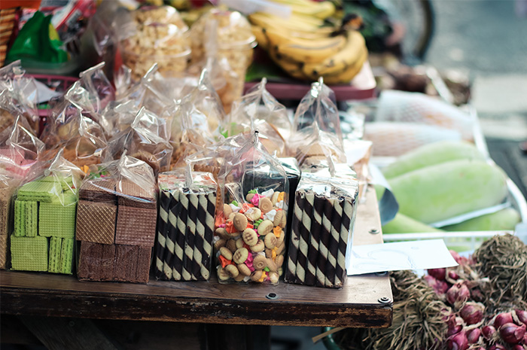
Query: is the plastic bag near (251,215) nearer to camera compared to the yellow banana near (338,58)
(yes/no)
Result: Yes
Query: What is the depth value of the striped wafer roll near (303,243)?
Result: The depth is 108.0 cm.
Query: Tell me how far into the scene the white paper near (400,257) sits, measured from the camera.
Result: About 114.5 cm.
